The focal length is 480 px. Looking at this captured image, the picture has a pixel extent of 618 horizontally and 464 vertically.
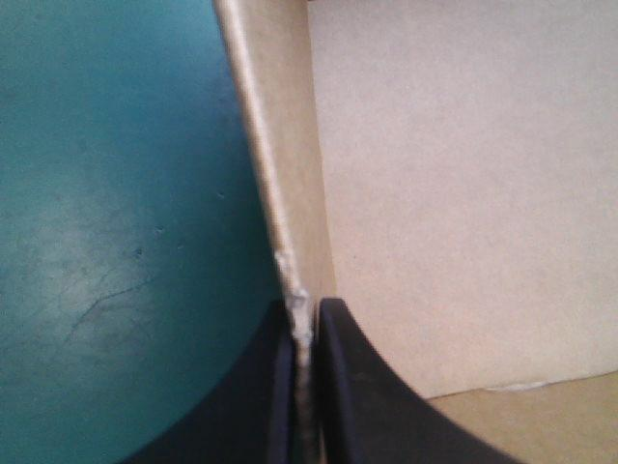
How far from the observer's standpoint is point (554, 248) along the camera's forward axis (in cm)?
19.4

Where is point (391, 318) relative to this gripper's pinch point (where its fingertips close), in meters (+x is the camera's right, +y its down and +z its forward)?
(0.034, 0.013, 0.075)

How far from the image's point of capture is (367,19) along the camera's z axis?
0.577 feet

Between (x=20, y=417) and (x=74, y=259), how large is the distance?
74 mm

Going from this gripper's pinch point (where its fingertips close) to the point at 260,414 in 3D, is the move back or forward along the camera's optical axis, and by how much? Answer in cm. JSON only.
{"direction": "back", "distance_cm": 5.0}

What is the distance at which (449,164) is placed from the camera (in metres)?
0.19

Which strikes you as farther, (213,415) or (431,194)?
(431,194)

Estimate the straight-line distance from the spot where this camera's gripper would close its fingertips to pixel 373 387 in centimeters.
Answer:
4.3

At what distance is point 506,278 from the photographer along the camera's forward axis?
0.642 feet

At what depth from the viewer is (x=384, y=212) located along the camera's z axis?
189mm

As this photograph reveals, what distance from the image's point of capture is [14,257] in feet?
0.65

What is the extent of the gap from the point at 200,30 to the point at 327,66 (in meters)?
0.05

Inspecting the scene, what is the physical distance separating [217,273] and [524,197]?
5.04 inches

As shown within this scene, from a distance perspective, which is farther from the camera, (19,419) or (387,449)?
(19,419)

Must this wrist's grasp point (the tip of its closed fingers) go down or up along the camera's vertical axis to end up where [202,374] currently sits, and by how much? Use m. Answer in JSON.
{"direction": "down", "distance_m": 0.040}

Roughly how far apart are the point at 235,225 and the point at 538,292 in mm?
127

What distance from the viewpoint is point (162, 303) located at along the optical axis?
20.2 cm

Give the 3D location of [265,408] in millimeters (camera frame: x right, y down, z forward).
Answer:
(-6, 30, 72)

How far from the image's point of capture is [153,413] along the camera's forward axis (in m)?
0.21

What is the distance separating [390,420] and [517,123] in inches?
5.89

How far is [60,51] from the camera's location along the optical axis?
187 mm

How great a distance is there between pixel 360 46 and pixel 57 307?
0.530ft

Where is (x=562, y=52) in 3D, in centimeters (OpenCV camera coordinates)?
(9.7, -5.9, 18.1)

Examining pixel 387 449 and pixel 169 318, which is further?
pixel 169 318

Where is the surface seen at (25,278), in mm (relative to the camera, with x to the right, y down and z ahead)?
(-115, 29, 198)
